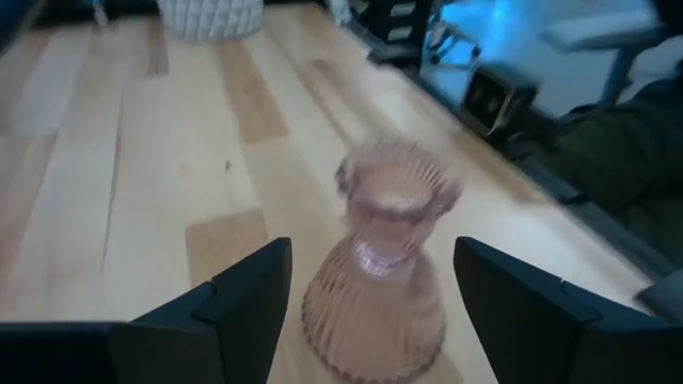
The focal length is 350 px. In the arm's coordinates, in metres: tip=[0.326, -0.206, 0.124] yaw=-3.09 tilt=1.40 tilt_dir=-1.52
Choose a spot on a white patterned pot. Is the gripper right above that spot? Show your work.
White patterned pot: pixel (205, 20)
Going straight down, the gripper lands at: (375, 256)
Offset right in the picture: about -0.181 m
Offset up in the picture: about 0.381 m
Picture right, in the arm's axes = (cos(yaw), sin(yaw)) = (cos(-3.09), sin(-3.09)) = (-0.999, -0.052)
Picture up, in the arm's axes = (-sin(yaw), cos(yaw)) = (0.052, -0.999)
Move = offset right * picture right + offset up * picture up = -0.181 * (-0.999, -0.052) + 0.381 * (0.052, -0.999) = (0.201, -0.371) m
Goal = tip + move = (0.326, -0.206) + (0.201, -0.371) = (0.527, -0.577) m
Distance to move = sqrt(0.201^2 + (-0.371)^2) = 0.422 m
Lined up (within 0.02 m)? 0.422 >= 0.02, so no
